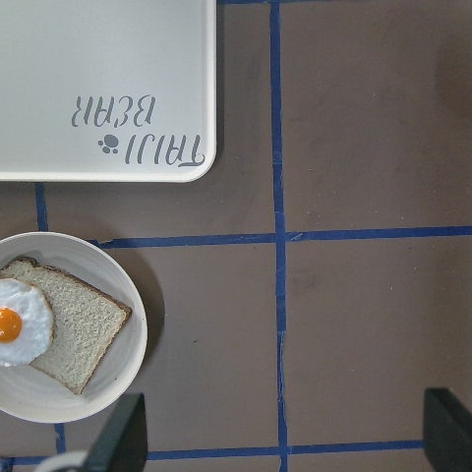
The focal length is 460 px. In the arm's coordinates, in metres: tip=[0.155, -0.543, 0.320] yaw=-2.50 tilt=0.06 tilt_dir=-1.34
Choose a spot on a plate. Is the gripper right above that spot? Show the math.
Plate: at (20, 390)
Spot straight below the gripper: (253, 273)
Error right in the image ≈ -0.249 m
Error up in the image ≈ -0.117 m
Image right, in the arm's axes = (cos(yaw), sin(yaw)) = (cos(-2.50), sin(-2.50)) = (-0.801, -0.598)
Image up, in the arm's axes = (-sin(yaw), cos(yaw)) = (0.598, -0.801)
Move = error right · image right + error up · image up = -0.249 · (-0.801, -0.598) + (-0.117) · (0.598, -0.801) = (0.129, 0.243) m
Goal = tip + move = (0.155, -0.543) + (0.129, 0.243) = (0.284, -0.300) m
Distance to move = √(0.129² + 0.243²) = 0.275 m
Lined up (within 0.02 m)? 0.275 ≥ 0.02, so no
